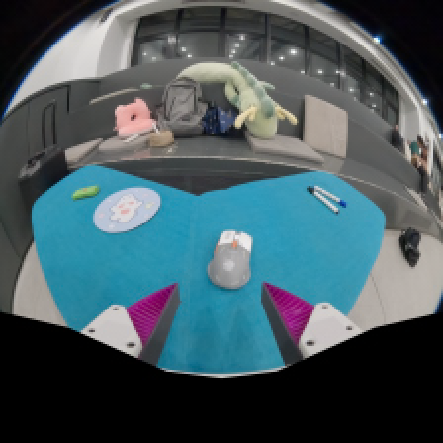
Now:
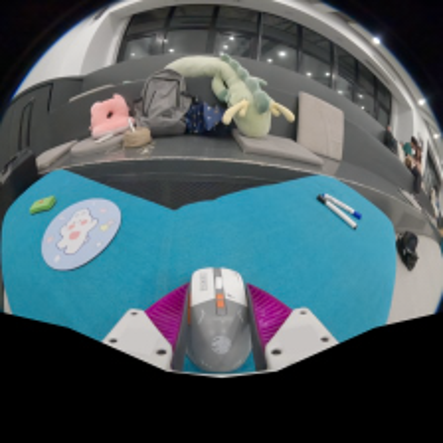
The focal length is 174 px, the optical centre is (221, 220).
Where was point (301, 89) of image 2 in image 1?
[306, 92]
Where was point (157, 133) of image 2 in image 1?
[178, 134]
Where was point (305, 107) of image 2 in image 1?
[310, 109]
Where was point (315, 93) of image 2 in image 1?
[320, 95]
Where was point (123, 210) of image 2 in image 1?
[161, 195]
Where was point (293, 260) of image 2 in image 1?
[277, 228]
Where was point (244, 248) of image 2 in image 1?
[244, 218]
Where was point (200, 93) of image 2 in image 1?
[215, 98]
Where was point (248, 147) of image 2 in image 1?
[256, 147]
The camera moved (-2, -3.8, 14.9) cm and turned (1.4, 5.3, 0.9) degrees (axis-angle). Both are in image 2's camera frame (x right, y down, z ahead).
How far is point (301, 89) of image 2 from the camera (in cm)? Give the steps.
In image 1: (306, 92)
Lens distortion: too large to triangulate
Depth by eye: about 91.6 cm
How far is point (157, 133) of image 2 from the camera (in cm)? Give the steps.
In image 1: (178, 134)
Lens distortion: too large to triangulate
Depth by eye: about 83.3 cm
